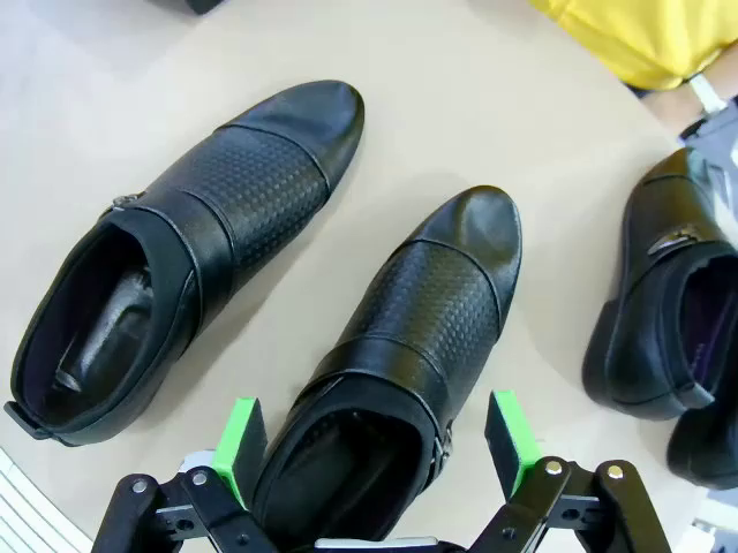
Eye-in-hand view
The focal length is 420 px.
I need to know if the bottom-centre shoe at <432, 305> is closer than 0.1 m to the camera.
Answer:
nope
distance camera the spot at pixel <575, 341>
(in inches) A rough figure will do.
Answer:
approximately 11 in
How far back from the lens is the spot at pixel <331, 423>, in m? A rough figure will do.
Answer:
approximately 0.17 m
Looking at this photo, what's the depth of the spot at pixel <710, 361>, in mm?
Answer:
approximately 216 mm
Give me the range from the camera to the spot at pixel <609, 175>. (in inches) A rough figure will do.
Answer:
approximately 12 in
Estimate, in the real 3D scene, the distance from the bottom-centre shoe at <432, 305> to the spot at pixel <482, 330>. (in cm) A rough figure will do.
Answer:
approximately 4 cm
